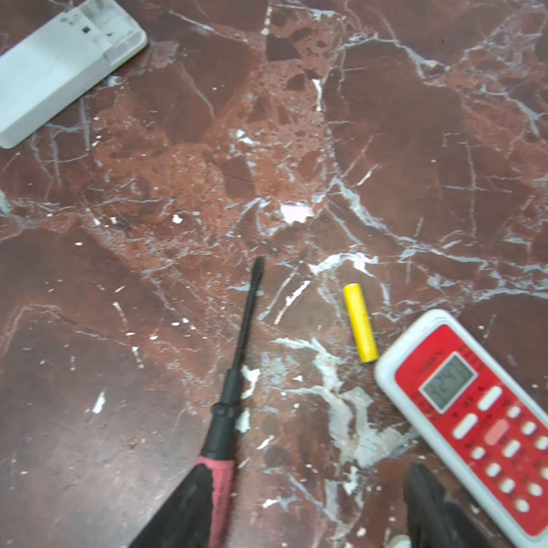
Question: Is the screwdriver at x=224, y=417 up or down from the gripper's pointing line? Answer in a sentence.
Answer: In the gripper frame, the vertical direction toward the screwdriver at x=224, y=417 is down.

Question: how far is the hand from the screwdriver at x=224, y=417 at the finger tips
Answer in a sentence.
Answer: The distance from the fingertips to the screwdriver at x=224, y=417 is 0.088 m.

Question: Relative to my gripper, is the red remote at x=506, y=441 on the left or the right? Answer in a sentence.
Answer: Relative to the end effector, the red remote at x=506, y=441 falls on the right.

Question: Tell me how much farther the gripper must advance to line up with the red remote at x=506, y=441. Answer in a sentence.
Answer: The remaining forward travel before the fingers are even with the red remote at x=506, y=441 is 0.052 m.

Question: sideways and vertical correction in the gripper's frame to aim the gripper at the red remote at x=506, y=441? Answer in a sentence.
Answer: In the end effector's frame, pointing the fingers straight at the red remote at x=506, y=441 calls for a shift of 0.103 m to the right and 0.049 m down.

